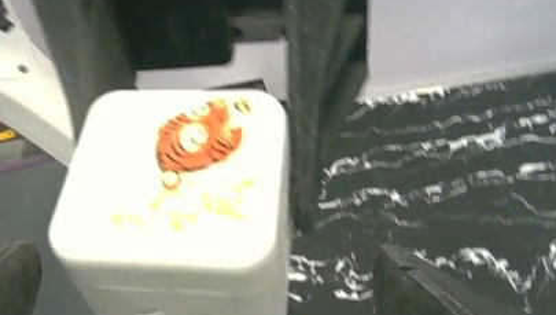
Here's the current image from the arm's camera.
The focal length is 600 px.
1. How much farther into the scene does the spot at pixel 45,77 lie than the spot at pixel 262,193 in inches? Return JSON.
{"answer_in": 12.2}
2. How much farther into the scene does the spot at pixel 338,186 lie than the spot at pixel 240,135 in inches? Return JSON.
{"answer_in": 20.0}
3. How much farther into the scene does the spot at pixel 446,120 lie than the spot at pixel 218,216 in inches? Return JSON.
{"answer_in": 22.1}
4. Between the spot at pixel 240,135 and the spot at pixel 218,216, what's the distance in inches? Return JSON.
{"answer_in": 1.0}
5. If I'm looking through this camera, how far away is the spot at pixel 489,14 in inches? Return JSON.
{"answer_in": 29.6}
